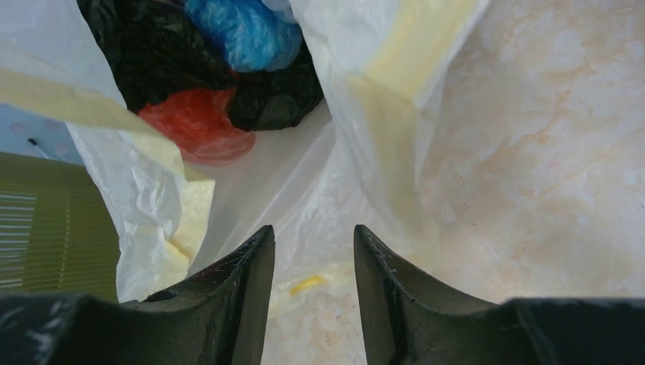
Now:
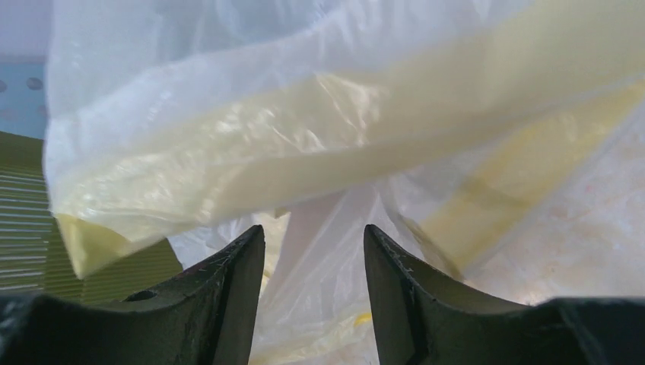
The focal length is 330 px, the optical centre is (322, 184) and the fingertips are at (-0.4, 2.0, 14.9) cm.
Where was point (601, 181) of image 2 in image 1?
[562, 157]
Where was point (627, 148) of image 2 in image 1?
[580, 123]
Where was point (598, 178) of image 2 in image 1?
[559, 154]
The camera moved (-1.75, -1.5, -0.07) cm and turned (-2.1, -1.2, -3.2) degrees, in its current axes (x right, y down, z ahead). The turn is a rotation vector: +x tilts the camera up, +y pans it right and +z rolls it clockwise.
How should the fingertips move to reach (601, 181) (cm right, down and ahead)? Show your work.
Same point in image 1: (562, 157)
Lens distortion: small
With the camera's turn undone = (562, 157) rotated by (2.1, 1.2, 3.2) degrees = (575, 158)
Shift in x = 575 - 601 = -26 px
Pixels from centre = 575 - 322 = 253 px
Depth = (focal length · move right - pixels from centre · move ahead) / shift = (330 · (-1.75) - 253 · (-0.07)) / (-26) = (-577.5 - (-17.71)) / (-26) = -559.79 / (-26) = 21.5 cm
Right of the camera ≈ 18.4 cm
Down from the camera ≈ -0.2 cm
From the fingertips = (right, down, depth) - fingertips = (18.4, -0.2, 21.5) - (-0.4, 2.0, 14.9) = (18.8, -2.2, 6.6) cm
Between the fingers? no
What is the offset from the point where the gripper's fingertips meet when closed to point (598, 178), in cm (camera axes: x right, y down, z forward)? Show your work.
Same point in image 1: (559, 154)
Lens distortion: small
With the camera's turn undone = (559, 154) rotated by (2.1, 1.2, 3.2) degrees = (572, 155)
Shift in x = 572 - 598 = -26 px
Pixels from centre = 572 - 322 = 250 px
Depth = (focal length · move right - pixels from centre · move ahead) / shift = (330 · (-1.75) - 250 · (-0.07)) / (-26) = (-577.5 - (-17.5)) / (-26) = -560 / (-26) = 21.5 cm
Right of the camera ≈ 18.2 cm
Down from the camera ≈ -0.4 cm
From the fingertips = (right, down, depth) - fingertips = (18.2, -0.4, 21.5) - (-0.4, 2.0, 14.9) = (18.6, -2.4, 6.6) cm
Between the fingers? no
